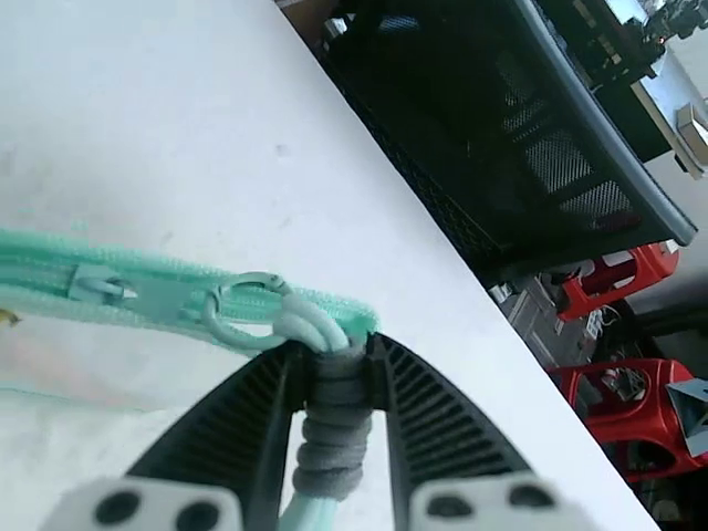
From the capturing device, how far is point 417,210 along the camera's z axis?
584mm

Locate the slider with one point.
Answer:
(104, 284)

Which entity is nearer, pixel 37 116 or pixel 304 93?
pixel 37 116

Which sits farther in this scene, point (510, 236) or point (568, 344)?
point (568, 344)

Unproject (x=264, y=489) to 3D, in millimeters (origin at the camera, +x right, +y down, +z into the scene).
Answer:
(-17, 39, 87)

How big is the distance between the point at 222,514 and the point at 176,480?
0.043 ft

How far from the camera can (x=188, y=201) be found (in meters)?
0.402

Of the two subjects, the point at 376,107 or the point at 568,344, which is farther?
the point at 568,344

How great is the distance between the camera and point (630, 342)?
2475mm

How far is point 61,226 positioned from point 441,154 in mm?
480

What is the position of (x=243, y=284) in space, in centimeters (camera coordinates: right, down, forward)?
(-3.5, 0.5, 14.4)

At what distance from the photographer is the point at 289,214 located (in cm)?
46.2

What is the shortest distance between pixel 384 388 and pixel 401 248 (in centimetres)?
42.7

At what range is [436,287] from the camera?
0.549 meters

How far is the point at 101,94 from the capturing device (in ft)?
1.297

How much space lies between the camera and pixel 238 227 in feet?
1.382

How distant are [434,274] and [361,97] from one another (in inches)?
11.98

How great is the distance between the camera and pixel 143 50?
438 millimetres
